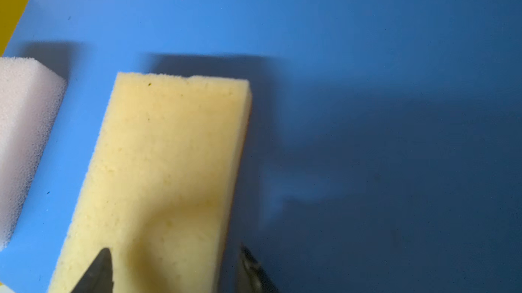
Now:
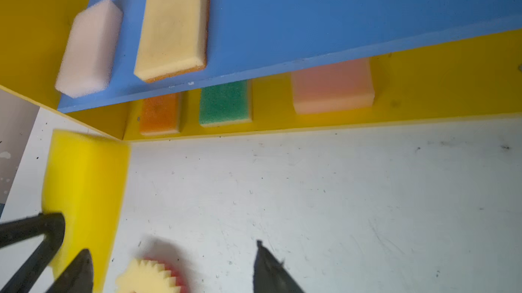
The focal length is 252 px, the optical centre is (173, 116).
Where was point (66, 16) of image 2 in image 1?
out of view
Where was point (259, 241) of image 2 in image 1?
out of view
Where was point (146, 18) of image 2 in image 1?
[95, 173]
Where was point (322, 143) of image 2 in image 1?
out of view
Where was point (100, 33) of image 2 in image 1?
[4, 141]
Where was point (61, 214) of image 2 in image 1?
out of view
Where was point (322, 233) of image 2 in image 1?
out of view
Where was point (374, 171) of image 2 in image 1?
out of view
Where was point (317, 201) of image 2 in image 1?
out of view
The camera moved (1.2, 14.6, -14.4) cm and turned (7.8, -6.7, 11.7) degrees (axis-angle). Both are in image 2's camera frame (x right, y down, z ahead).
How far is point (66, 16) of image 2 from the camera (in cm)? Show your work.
Same point in image 1: out of view, so can't triangulate
Estimated depth ≈ 37.2 cm
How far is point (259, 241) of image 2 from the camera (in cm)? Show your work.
Same point in image 1: out of view, so can't triangulate
Estimated depth ≈ 28.4 cm
